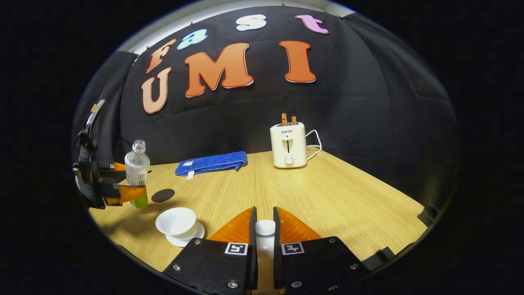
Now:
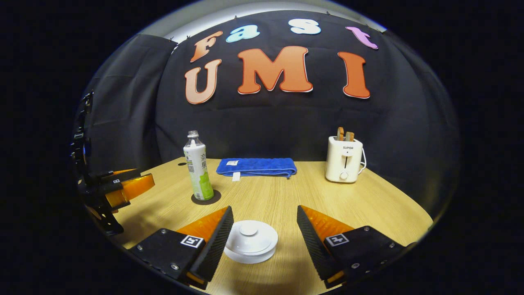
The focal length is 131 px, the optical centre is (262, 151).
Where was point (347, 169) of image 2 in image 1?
[291, 154]
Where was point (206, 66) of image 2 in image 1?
[158, 75]
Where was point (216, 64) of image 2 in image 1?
[166, 72]
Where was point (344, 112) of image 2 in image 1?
[290, 99]
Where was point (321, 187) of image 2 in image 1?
[268, 175]
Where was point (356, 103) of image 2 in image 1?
[301, 88]
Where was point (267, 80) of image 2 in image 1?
[210, 80]
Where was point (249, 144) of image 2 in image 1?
[203, 144]
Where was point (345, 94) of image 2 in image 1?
[288, 80]
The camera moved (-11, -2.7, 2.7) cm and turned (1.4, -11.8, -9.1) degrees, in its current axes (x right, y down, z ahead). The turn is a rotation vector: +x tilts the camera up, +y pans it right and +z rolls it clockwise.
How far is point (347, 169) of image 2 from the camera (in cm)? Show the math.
In image 1: (291, 154)
Lens distortion: too large to triangulate
Estimated depth ≈ 38.4 cm
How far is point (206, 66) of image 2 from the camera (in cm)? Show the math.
In image 1: (158, 75)
Lens distortion: too large to triangulate
Estimated depth ≈ 63.1 cm
